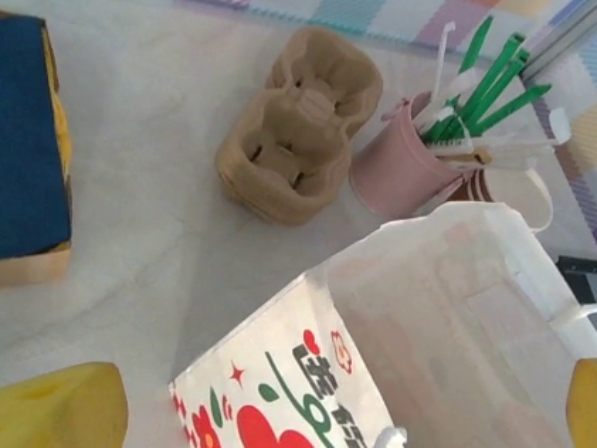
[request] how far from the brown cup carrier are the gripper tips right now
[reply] 436 mm
